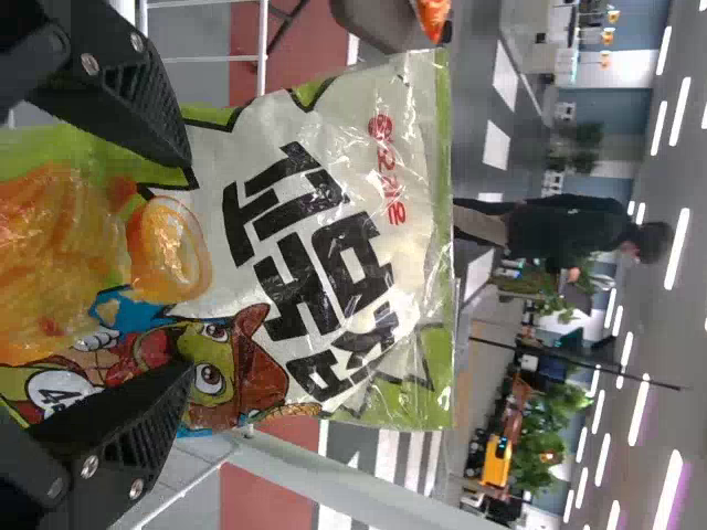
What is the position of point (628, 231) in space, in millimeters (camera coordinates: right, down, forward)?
(1619, -188, 2596)

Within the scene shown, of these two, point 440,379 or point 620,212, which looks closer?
point 440,379

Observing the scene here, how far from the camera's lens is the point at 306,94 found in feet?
0.587

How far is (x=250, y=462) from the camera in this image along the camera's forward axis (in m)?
0.214

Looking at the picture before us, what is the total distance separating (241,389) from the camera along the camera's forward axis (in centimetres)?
17.6

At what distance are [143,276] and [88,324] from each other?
0.088 ft

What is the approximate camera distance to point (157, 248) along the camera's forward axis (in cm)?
16.9

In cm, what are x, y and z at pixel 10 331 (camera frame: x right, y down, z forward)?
(-12.9, 2.6, 15.9)

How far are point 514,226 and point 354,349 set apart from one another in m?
2.997

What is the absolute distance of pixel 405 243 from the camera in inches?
6.86

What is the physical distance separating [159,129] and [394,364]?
129 millimetres

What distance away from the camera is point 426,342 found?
0.193 m

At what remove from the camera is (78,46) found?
3.90 inches

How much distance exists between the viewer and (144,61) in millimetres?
125

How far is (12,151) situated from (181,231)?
0.070 m

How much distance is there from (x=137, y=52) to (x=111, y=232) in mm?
76

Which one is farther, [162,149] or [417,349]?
[417,349]

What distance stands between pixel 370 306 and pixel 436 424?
6.4 centimetres

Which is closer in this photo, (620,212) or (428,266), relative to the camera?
(428,266)

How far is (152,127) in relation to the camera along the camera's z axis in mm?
132

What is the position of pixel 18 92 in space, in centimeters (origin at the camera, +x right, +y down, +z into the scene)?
(-6.7, -3.4, 8.5)

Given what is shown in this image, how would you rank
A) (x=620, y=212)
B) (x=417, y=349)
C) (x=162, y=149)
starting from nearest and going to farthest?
1. (x=162, y=149)
2. (x=417, y=349)
3. (x=620, y=212)

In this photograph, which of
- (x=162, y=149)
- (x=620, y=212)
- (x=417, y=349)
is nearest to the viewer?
(x=162, y=149)
